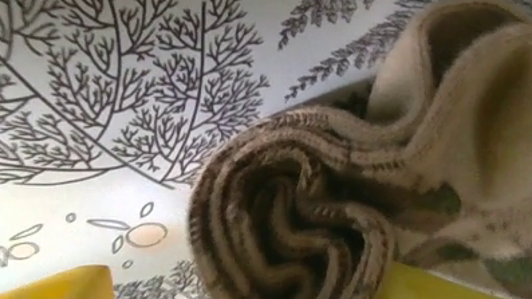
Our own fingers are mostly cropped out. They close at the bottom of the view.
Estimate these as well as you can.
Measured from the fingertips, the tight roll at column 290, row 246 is 0.013 meters away.
